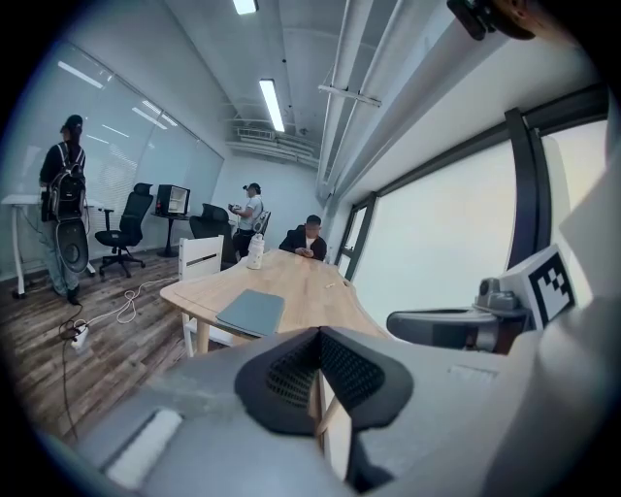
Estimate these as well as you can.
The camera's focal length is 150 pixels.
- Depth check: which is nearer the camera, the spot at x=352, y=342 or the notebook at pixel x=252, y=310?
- The spot at x=352, y=342.
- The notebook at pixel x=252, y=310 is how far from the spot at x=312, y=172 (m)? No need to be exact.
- 3.8 metres.
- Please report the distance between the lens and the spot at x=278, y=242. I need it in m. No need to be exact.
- 3.6 metres.
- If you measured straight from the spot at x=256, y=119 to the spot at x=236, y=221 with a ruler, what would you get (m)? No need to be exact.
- 2.5 metres.
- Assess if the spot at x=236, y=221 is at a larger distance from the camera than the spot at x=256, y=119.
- Yes.
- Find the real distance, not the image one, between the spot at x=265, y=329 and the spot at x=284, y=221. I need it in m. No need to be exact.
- 3.4 metres.
